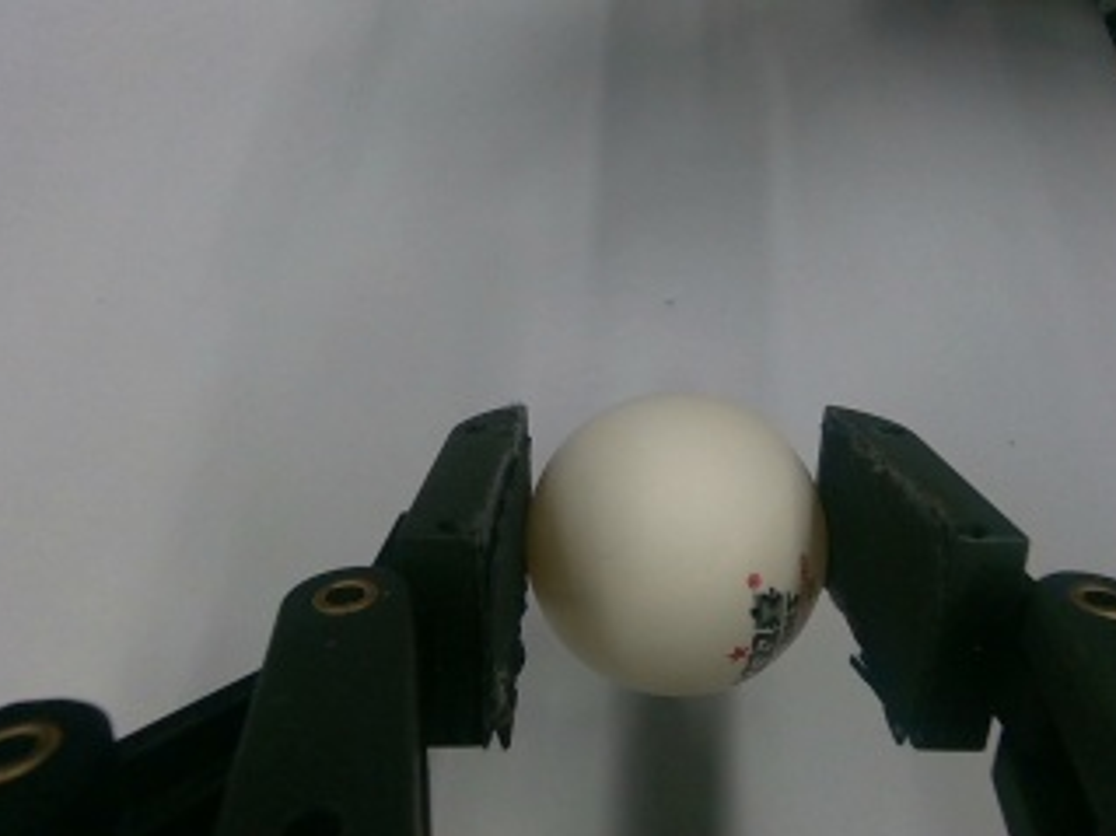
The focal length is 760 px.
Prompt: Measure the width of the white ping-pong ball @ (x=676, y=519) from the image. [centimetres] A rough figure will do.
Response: 3 cm

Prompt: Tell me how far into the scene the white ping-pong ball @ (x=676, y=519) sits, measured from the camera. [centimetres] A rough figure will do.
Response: 7 cm

